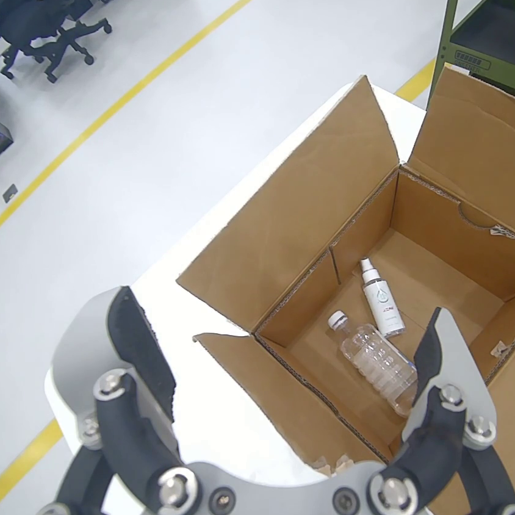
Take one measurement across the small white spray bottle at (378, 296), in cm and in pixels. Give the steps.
True size ≈ 13.7 cm
Edges: (363, 258), (394, 335)
Size in the image = sqrt((394 - 363)^2 + (335 - 258)^2) = 83 px
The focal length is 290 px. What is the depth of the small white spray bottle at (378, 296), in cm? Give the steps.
Distance = focal length * true size / size in the image = 290 * 13.7 / 83 = 47.9 cm
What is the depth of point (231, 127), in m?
1.573
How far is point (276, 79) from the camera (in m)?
1.609
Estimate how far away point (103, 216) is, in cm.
157.8
